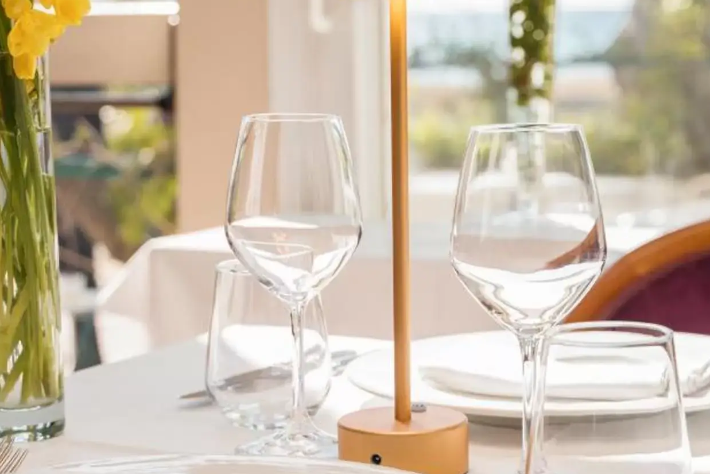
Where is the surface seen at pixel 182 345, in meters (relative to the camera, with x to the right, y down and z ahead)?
(-0.15, 0.09, 1.38)

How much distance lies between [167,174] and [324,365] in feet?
6.45

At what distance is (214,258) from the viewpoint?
2093mm

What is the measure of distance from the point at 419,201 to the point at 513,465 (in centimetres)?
170

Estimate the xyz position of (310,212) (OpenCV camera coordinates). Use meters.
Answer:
(-0.03, -0.01, 0.97)

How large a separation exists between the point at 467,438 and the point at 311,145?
0.20 m

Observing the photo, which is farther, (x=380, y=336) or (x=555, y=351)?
(x=380, y=336)

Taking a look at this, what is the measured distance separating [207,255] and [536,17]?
2.13 feet

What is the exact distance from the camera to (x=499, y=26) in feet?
8.73

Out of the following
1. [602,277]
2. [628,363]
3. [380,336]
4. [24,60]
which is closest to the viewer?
[628,363]

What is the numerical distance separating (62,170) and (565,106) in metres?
0.97

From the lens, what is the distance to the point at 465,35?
8.76 feet

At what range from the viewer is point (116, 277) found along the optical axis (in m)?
2.43

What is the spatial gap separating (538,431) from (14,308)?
1.22 ft

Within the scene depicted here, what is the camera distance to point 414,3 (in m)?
2.60

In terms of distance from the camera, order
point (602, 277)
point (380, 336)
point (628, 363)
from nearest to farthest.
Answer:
point (628, 363)
point (602, 277)
point (380, 336)

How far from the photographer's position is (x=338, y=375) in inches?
47.7

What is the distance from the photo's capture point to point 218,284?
1046 mm

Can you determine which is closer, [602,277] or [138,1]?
[602,277]

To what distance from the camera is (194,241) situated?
7.30 feet

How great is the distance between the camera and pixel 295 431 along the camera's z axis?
100 cm

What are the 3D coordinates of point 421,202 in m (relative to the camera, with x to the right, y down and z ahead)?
(0.11, -0.06, 2.65)

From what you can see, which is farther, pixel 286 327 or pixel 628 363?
pixel 286 327
